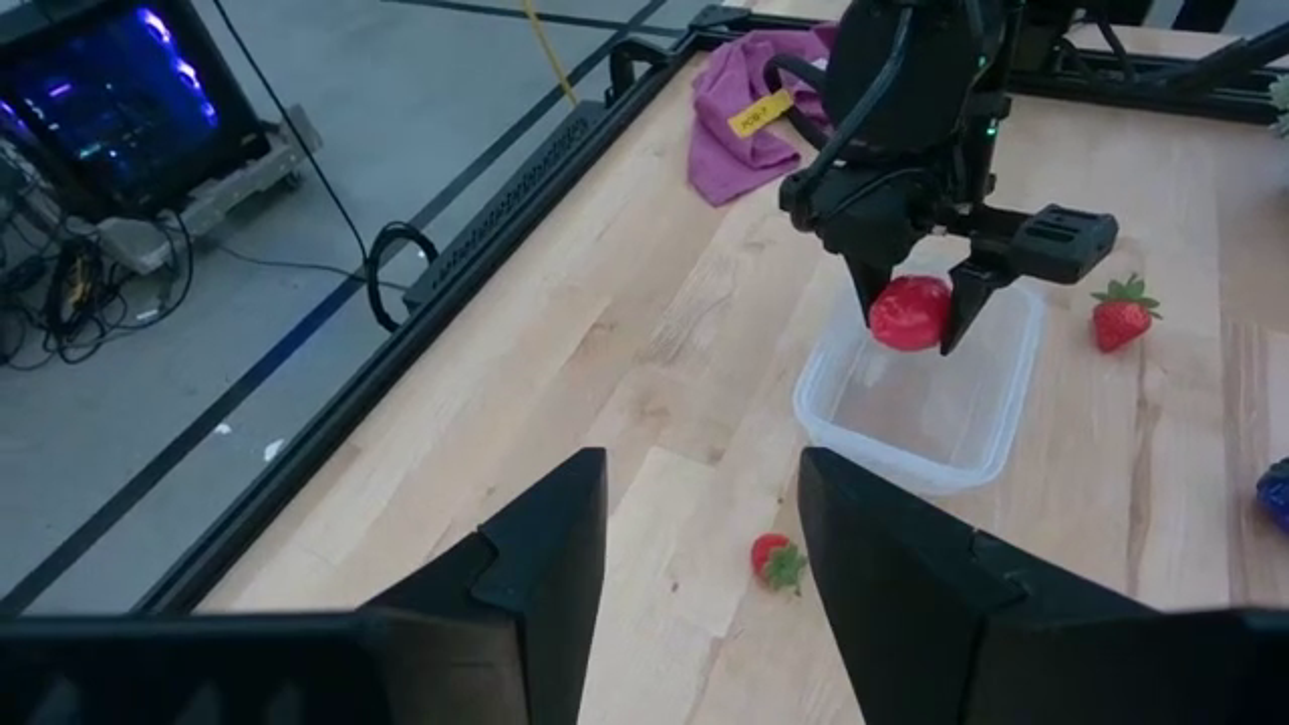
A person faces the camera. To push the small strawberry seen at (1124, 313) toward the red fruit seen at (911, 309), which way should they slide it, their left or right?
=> right
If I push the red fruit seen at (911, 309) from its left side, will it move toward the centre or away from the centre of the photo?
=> away from the centre
